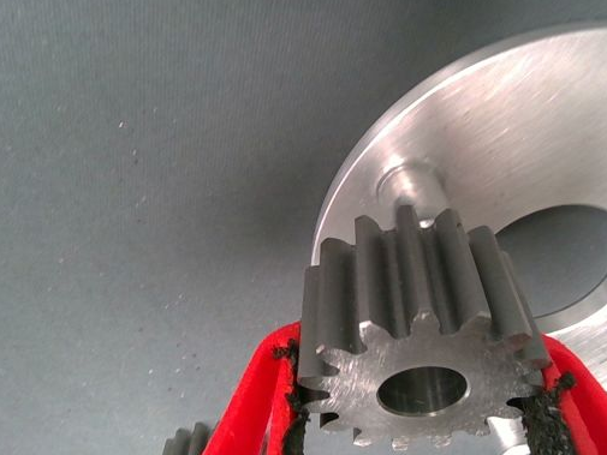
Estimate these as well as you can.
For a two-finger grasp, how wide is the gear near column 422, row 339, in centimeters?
For the gear near column 422, row 339, the width is 3.6 cm.
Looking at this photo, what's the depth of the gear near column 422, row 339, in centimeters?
The gear near column 422, row 339 is at a depth of 6.8 cm.
